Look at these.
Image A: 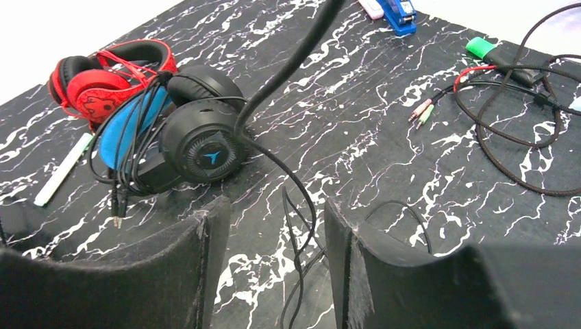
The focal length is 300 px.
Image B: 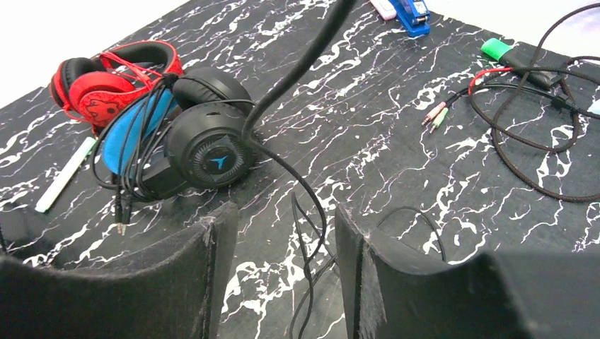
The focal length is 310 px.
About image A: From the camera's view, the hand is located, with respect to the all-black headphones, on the right.
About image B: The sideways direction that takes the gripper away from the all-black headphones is right.
